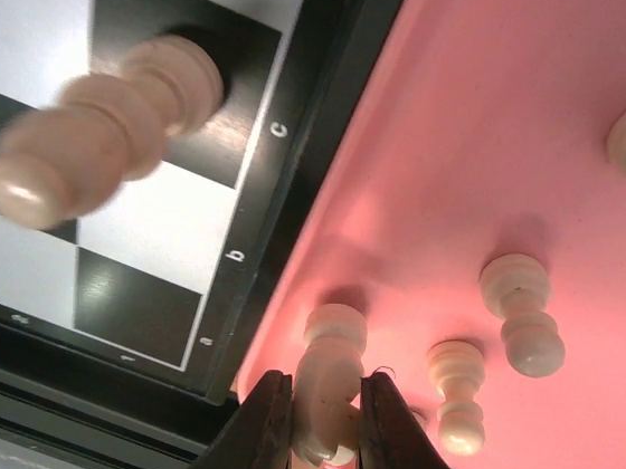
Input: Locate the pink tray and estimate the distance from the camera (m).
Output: x=502, y=120, 0.086 meters
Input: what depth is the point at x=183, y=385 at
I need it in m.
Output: 0.130 meters
